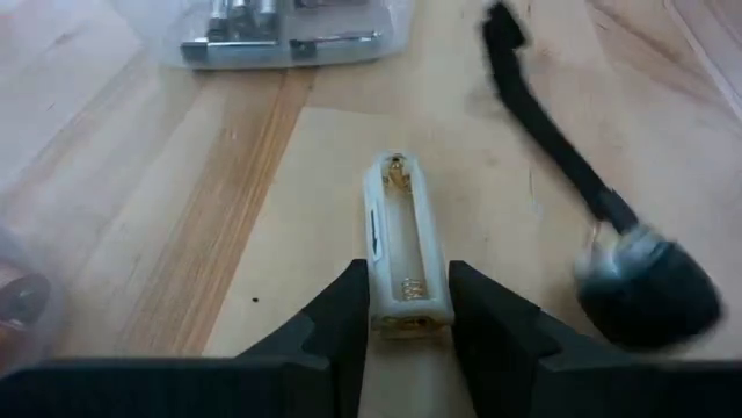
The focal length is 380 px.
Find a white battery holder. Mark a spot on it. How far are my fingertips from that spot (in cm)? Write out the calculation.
Where the fingertips would meet: pixel (409, 279), depth ≈ 11.0 cm
White battery holder: pixel (400, 245), depth ≈ 10.5 cm
Ahead = object depth - fingertip depth = 10.5 - 11.0 = -0.5 cm
Right of the fingertips ≈ -0.3 cm
Down from the fingertips ≈ -1.0 cm
Distance = sqrt(ahead^2 + right^2 + down^2) = sqrt((-0.5)^2 + (-0.3)^2 + (-1.0)^2) = 1.2 cm
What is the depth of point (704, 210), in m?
0.132
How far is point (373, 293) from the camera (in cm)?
9.5
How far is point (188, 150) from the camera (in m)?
0.142
